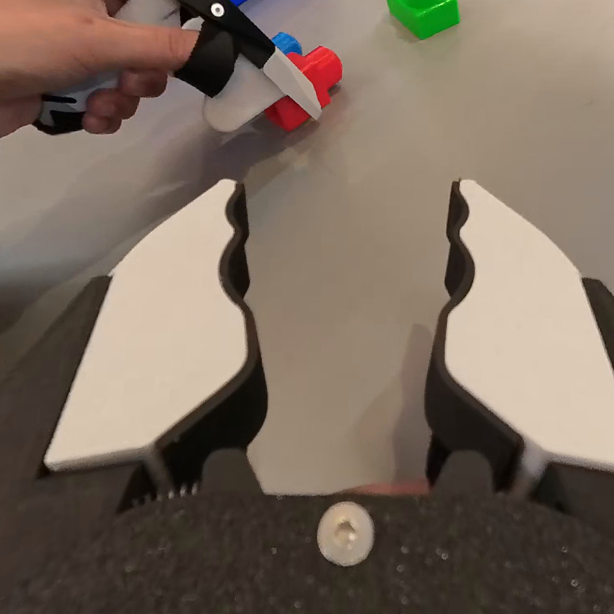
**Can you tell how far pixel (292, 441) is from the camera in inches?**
7.4 inches

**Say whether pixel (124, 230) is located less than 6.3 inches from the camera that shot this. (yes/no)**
no

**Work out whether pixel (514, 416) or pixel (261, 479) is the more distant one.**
pixel (261, 479)

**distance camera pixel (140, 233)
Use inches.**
11.5 inches

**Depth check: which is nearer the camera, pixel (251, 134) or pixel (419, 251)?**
pixel (419, 251)

